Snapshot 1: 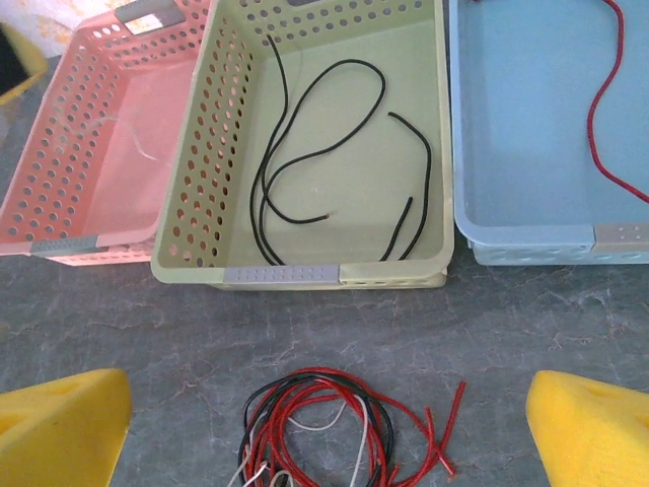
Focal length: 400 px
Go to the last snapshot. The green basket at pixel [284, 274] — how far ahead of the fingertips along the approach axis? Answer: Depth-wise, along the approach, the green basket at pixel [284, 274] lies in front of the fingers by 141 mm.
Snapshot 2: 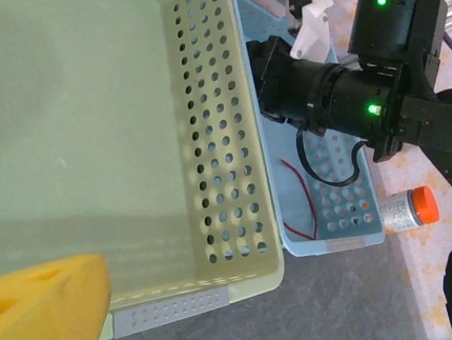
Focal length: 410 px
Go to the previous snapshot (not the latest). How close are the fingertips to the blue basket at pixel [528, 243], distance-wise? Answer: The Euclidean distance from the gripper fingertips to the blue basket at pixel [528, 243] is 150 mm.
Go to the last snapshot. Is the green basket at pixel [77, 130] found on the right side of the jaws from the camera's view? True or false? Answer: false
